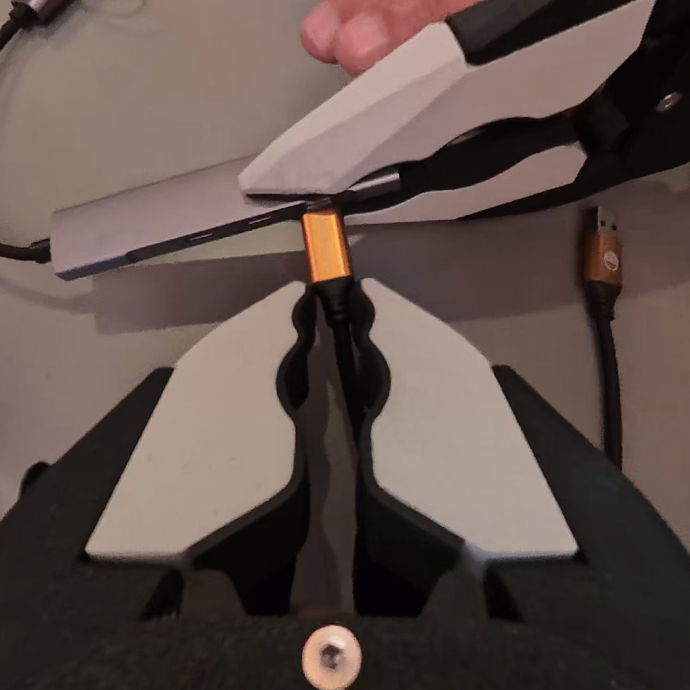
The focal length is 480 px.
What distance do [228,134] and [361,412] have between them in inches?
4.74

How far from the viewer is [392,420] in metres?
0.08

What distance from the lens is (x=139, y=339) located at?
0.541 feet

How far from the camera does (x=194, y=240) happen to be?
137 mm

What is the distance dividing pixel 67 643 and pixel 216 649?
18 millimetres

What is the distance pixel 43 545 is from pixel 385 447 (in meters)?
0.05

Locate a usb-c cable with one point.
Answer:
[347,376]

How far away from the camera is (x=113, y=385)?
161 millimetres

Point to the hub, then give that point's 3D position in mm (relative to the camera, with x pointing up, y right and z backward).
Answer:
[151,231], at (33, -56, -137)

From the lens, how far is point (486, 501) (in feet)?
0.23

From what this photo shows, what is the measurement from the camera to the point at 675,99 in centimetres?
12.5

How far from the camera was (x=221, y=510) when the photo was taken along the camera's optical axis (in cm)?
6.9

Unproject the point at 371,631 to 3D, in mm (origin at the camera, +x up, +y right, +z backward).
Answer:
(-30, 3, -53)

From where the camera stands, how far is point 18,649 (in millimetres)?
54

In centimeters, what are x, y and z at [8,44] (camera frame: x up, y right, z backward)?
(12.2, -13.6, -18.7)
